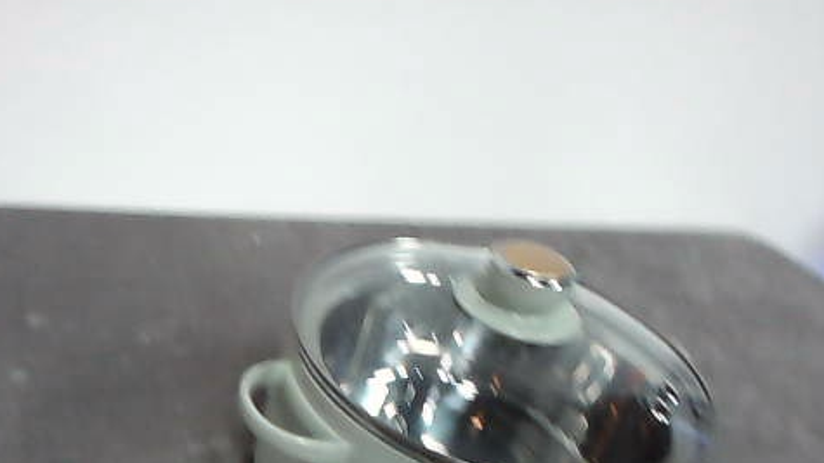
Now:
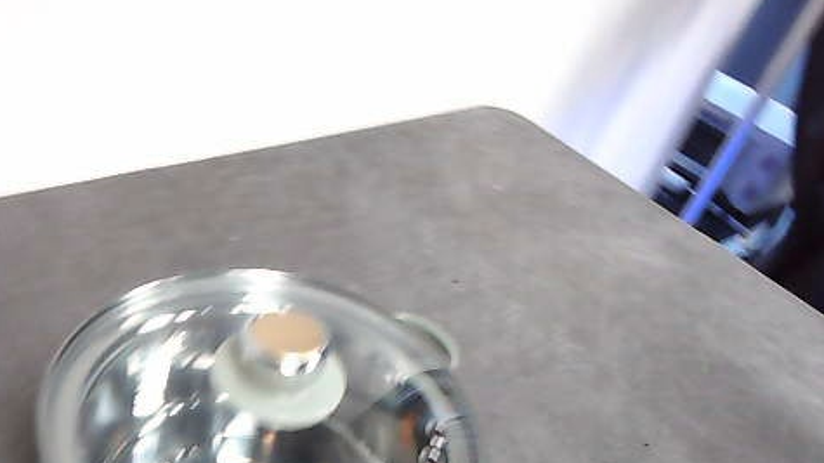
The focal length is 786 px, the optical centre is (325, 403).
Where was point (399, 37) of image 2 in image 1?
[660, 147]
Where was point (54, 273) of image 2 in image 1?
[306, 271]
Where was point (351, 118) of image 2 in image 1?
[597, 217]
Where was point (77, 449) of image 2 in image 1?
[320, 330]
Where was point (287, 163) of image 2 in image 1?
[528, 238]
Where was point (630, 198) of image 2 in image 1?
out of view
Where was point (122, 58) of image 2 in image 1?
[404, 114]
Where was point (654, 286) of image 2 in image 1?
out of view
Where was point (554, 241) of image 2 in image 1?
[799, 349]
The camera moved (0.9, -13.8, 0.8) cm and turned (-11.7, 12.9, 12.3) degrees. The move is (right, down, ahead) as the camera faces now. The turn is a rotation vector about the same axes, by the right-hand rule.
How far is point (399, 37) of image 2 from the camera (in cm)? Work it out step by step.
Same point in image 1: (660, 147)
Lens distortion: small
Without the rotation = (660, 147) rotated by (11.7, -12.9, -12.3) degrees = (409, -74)
Parallax in y = -74 − 37 = -111 px
Pixels from centre = -74 − 403 = -477 px
Depth = (focal length × move down − pixels from centre × move ahead) / parallax = (786 × (-13.8) − (-477) × 0.8) / (-111) = (-10846.8 − (-381.6)) / (-111) = -10465.2 / (-111) = 94.3 cm
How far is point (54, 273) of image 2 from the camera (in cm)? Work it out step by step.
Same point in image 1: (306, 271)
Lens distortion: small
Without the rotation = (306, 271) rotated by (11.7, -12.9, -12.3) degrees = (70, 118)
Parallax in y = 118 − 273 = -155 px
Pixels from centre = 118 − 403 = -285 px
Depth = (focal length × move down − pixels from centre × move ahead) / parallax = (786 × (-13.8) − (-285) × 0.8) / (-155) = (-10846.8 − (-228)) / (-155) = -10618.8 / (-155) = 68.5 cm
